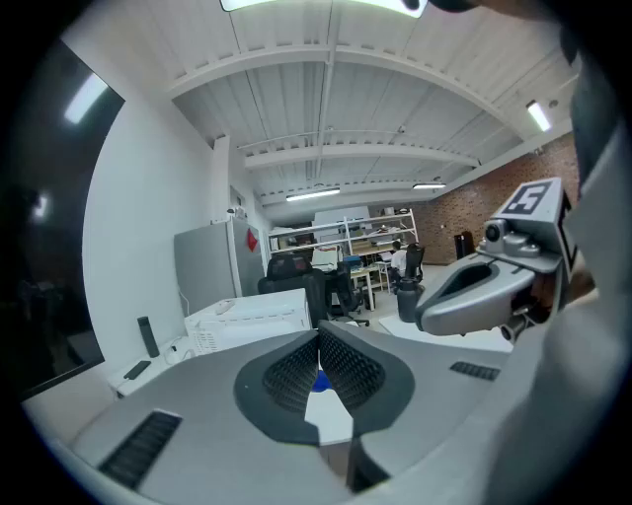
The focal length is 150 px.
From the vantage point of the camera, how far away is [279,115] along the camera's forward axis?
143.2cm

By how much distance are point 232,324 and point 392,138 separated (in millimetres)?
3180

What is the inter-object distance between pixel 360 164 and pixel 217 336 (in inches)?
136.46

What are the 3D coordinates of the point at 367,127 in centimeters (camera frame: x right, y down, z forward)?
(75.2, -184.7, 181.1)

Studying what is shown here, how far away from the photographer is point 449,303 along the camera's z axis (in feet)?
0.29

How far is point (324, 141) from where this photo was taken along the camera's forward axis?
206.6cm

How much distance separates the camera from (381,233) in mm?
3712

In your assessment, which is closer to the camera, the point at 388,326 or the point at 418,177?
the point at 388,326

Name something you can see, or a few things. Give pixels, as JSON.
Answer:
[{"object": "cloth", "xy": [318, 380]}]

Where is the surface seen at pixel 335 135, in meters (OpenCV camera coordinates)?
(0.266, -1.762, 1.954)

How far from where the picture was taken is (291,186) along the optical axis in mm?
3403

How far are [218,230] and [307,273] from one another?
2.343ft

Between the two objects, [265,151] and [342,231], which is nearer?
[265,151]

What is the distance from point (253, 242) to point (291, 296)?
2.464 feet

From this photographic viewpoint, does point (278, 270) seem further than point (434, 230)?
No

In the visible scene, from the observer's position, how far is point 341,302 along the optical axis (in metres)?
1.80

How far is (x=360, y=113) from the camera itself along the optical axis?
1.53 meters

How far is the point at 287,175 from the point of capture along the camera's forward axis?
2861mm
